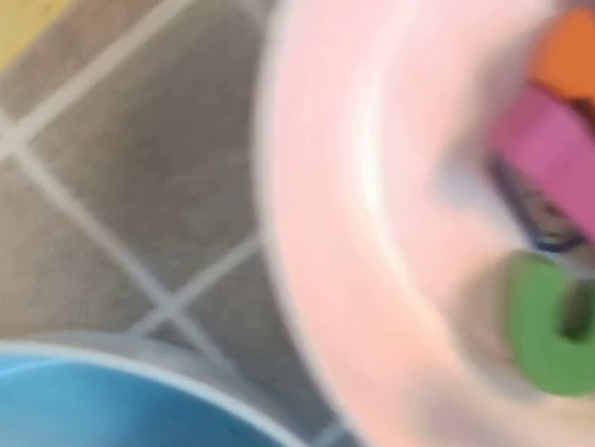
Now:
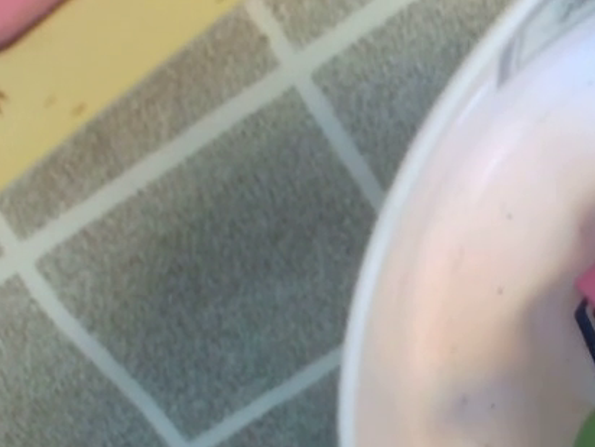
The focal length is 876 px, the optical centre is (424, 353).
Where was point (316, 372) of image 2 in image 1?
hidden
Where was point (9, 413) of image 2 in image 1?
[17, 275]
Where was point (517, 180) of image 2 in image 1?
[425, 42]
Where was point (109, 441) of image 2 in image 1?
[102, 297]
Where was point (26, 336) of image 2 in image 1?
[25, 208]
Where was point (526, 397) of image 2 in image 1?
[452, 240]
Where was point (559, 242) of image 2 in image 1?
[468, 97]
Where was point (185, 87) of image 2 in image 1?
out of view
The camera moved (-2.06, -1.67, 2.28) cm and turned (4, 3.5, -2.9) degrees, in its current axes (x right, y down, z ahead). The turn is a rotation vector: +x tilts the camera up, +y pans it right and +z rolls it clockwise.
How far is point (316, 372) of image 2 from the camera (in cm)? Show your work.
In image 1: hidden, so can't triangulate
Estimated depth ≈ 14.2 cm
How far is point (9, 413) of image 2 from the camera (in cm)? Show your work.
In image 1: (17, 275)
Lens distortion: small
Corrected for the turn = (17, 275) rotated by (-4, -3.5, 2.9) degrees = (-45, 313)
Parallax in y = 313 - 413 = -100 px
Pixels from centre = 313 - 353 = -40 px
Depth = (focal length * move down - pixels from centre * move ahead) / parallax = (876 * (-1.67) - (-40) * 2.28) / (-100) = (-1462.92 - (-91.2)) / (-100) = -1371.72 / (-100) = 13.7 cm
